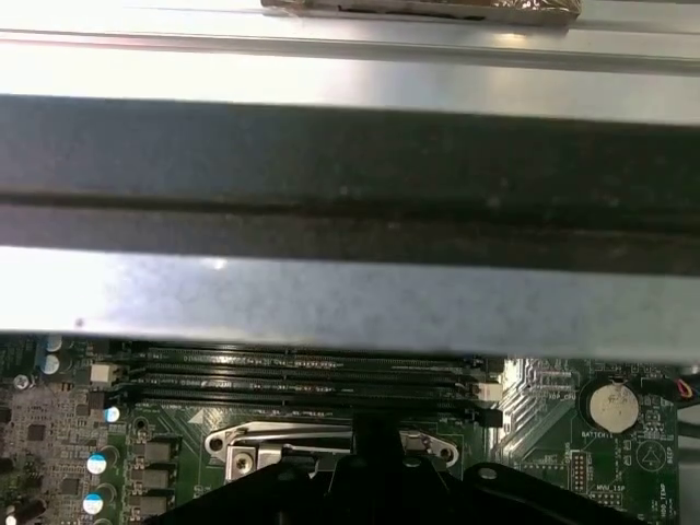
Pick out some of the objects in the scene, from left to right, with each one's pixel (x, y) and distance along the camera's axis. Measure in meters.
- green computer motherboard: [101, 432]; 0.176 m
- silver metal bar: [342, 433]; 0.173 m

